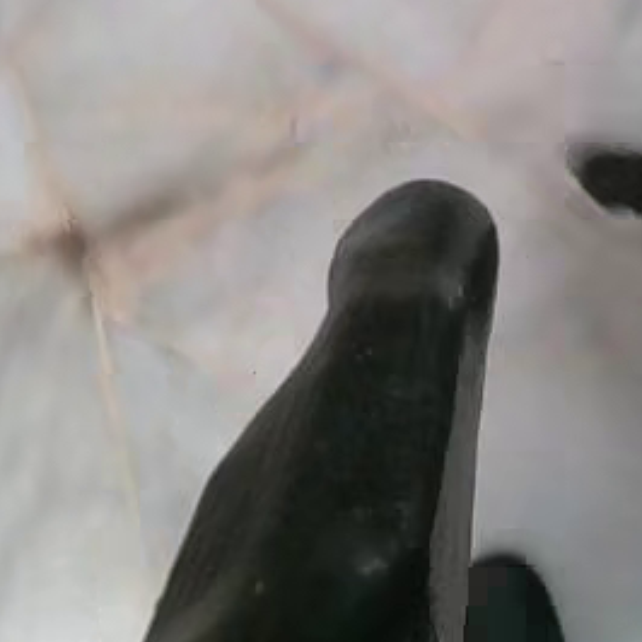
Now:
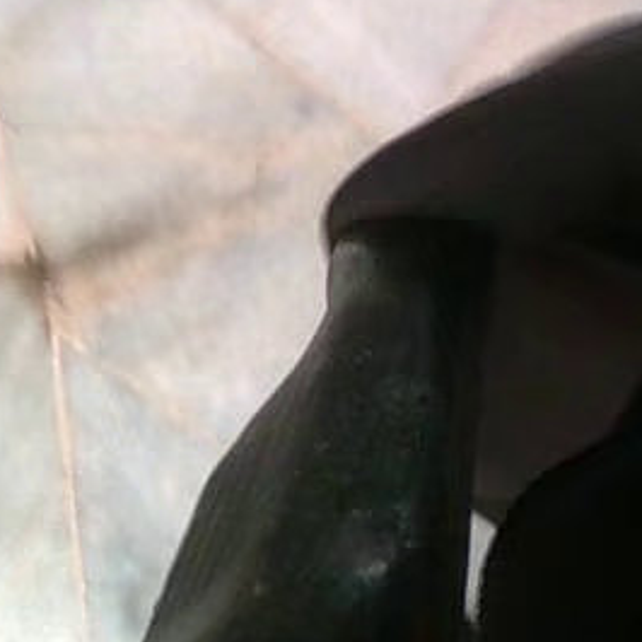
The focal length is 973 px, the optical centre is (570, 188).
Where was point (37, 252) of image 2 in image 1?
[73, 227]
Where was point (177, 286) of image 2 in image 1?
[214, 253]
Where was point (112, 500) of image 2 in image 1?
[166, 466]
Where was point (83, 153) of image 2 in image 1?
[111, 126]
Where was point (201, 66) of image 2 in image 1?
[222, 33]
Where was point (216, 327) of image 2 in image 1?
[255, 291]
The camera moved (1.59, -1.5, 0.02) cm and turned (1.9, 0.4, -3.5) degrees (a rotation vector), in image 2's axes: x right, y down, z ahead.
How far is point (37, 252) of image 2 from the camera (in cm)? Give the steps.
Same point in image 1: (73, 227)
Lens distortion: too large to triangulate
Depth ≈ 63.8 cm
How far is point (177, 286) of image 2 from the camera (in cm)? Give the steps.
Same point in image 1: (214, 253)
Lens distortion: small
Without the rotation = (214, 253) rotated by (-1.9, -0.4, 3.5) degrees = (201, 263)
Disparity in x = 201 - 177 = 24 px
Pixels from centre = 201 - 570 = -369 px
Depth = (focal length · move right - pixels from centre · move ahead) / disparity = (973 · 1.59 - (-369) · 0.02) / 24 = (1547.07 - (-7.38)) / 24 = 1554.45 / 24 = 64.8 cm
